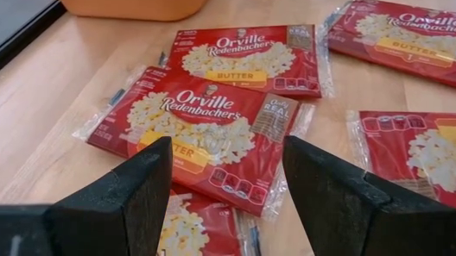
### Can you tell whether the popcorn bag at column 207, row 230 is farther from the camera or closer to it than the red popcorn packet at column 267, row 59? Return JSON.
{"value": "closer"}

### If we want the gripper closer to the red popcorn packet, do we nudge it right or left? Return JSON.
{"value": "right"}

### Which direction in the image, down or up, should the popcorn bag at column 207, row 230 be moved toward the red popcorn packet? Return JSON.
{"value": "up"}

